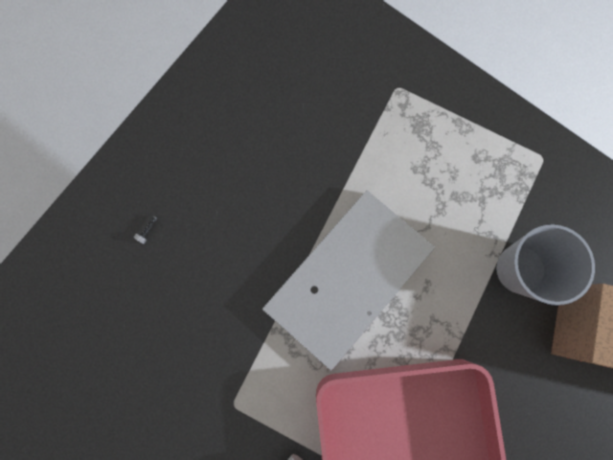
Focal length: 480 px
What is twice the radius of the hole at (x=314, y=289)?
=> around 1.0cm
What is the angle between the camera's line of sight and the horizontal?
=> around 82°
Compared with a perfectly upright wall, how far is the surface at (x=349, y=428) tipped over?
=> around 90°
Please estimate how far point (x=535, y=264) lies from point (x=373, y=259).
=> around 20.5cm
